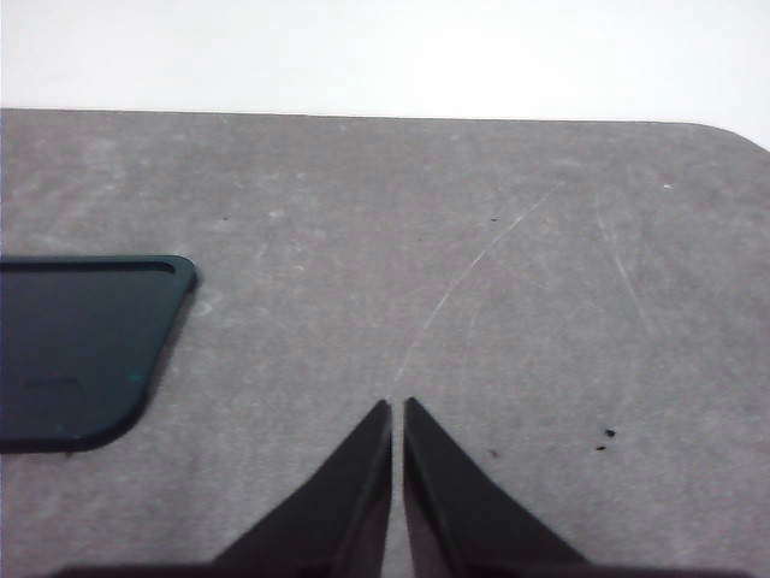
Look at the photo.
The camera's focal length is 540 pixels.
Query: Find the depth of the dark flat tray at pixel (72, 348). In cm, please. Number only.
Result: 30
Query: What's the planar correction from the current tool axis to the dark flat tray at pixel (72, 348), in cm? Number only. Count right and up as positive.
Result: (-18, -7)
